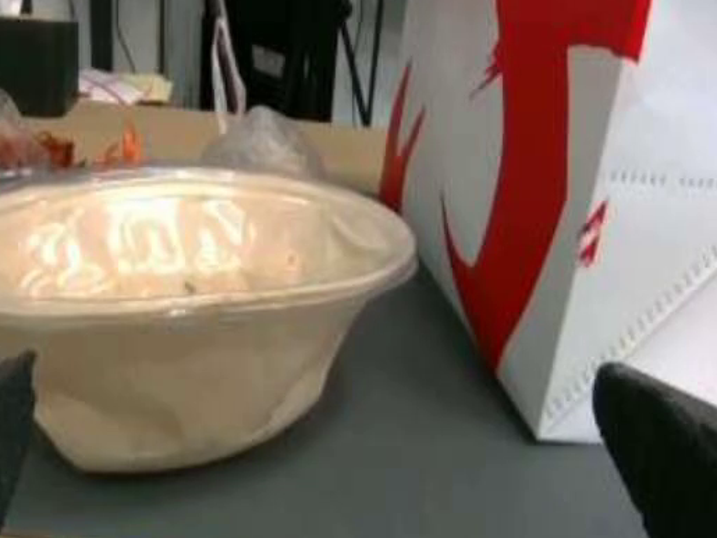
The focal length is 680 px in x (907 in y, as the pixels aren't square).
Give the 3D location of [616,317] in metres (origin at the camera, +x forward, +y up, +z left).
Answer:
(0.318, -0.017, -0.112)

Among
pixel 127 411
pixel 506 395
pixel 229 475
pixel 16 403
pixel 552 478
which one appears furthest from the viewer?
pixel 506 395

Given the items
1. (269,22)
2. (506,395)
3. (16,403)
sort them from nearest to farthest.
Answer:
(16,403), (506,395), (269,22)

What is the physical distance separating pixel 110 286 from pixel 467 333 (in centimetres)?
20.9

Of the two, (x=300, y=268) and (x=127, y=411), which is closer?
(x=127, y=411)

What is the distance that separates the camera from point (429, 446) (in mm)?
317

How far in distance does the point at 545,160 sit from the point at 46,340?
225 mm

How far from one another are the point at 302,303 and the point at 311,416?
0.09 metres

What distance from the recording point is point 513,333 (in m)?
0.35

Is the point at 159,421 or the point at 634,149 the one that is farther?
the point at 634,149

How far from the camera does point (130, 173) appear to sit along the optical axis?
0.34 metres

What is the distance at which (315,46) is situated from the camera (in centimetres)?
235.7

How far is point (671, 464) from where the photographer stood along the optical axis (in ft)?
0.35

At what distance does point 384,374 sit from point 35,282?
181 mm

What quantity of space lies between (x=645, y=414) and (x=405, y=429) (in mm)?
219

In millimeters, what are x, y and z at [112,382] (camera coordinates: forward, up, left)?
(231, -30, 88)

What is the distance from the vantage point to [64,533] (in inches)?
9.27

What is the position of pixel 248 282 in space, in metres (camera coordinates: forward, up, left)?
(0.345, -0.005, 0.057)

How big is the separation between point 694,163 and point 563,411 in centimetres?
9.5

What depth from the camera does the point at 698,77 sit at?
29.9cm

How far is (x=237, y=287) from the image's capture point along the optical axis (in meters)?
0.34

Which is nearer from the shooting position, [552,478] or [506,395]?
[552,478]

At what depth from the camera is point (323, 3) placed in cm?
224.4
